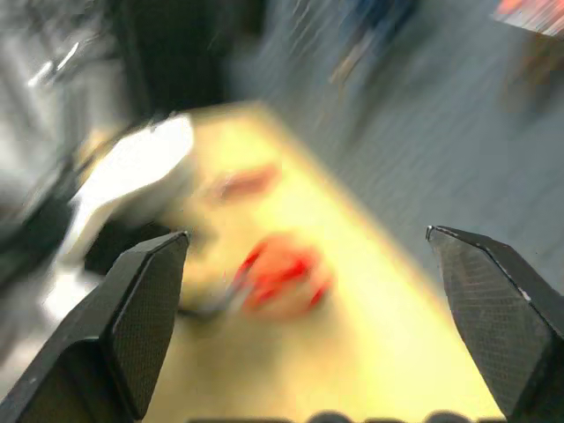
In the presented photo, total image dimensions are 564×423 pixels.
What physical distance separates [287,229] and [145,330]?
1.023ft

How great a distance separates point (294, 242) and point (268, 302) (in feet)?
0.256

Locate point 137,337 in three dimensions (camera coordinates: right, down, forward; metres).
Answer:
(-0.029, 0.025, 0.069)

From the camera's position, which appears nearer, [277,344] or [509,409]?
[509,409]

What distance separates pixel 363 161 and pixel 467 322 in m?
0.365

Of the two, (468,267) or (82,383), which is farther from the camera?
(468,267)

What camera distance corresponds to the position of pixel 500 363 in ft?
0.238

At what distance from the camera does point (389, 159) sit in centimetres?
38.9

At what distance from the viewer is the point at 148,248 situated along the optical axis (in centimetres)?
8.3

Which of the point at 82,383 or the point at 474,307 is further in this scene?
the point at 474,307

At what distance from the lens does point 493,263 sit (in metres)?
0.074

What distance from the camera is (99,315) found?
63mm

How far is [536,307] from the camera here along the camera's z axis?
0.062 meters

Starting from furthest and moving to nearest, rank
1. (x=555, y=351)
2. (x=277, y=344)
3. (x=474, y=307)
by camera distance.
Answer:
(x=277, y=344), (x=474, y=307), (x=555, y=351)

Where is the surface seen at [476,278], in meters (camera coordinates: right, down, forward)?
(0.047, 0.016, 0.081)

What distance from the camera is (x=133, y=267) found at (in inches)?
2.97

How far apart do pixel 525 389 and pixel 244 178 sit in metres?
0.397

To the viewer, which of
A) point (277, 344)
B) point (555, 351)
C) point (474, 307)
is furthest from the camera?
point (277, 344)

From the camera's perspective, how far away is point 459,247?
8.9cm

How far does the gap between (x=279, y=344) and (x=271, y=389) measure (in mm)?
37

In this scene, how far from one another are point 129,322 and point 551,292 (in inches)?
3.24

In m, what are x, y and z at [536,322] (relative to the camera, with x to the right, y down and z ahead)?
(0.047, 0.020, 0.062)

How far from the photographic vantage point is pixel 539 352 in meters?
0.061
